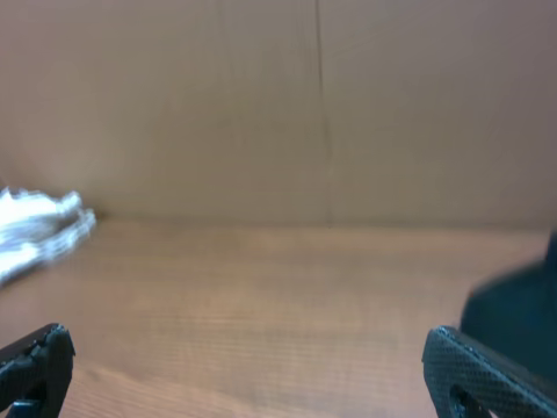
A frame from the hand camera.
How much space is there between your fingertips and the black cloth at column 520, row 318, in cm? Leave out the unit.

43.0

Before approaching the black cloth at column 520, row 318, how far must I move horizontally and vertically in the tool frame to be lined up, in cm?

29.0 right; 20.2 down

